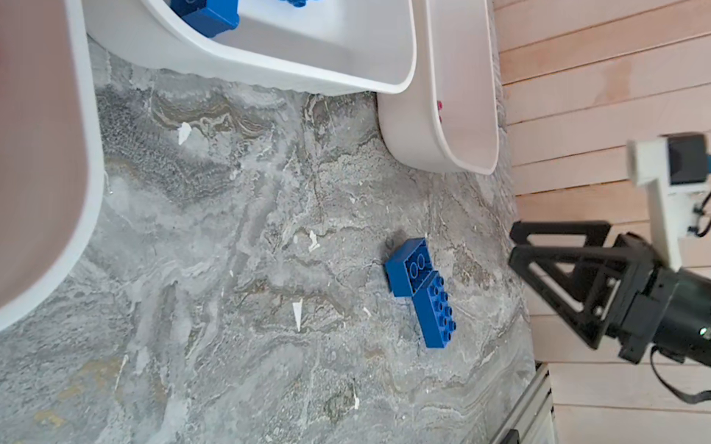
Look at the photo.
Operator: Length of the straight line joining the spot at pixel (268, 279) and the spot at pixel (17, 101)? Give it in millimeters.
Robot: 170 mm.
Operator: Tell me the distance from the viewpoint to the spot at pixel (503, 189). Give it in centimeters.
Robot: 73.9 cm.
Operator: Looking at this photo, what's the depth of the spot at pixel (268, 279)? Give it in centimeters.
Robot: 32.4 cm.
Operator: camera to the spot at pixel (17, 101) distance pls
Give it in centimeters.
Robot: 18.5 cm.
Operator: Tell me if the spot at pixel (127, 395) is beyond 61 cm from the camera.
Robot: No.
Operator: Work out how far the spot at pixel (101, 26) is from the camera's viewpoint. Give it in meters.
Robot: 0.225 m.
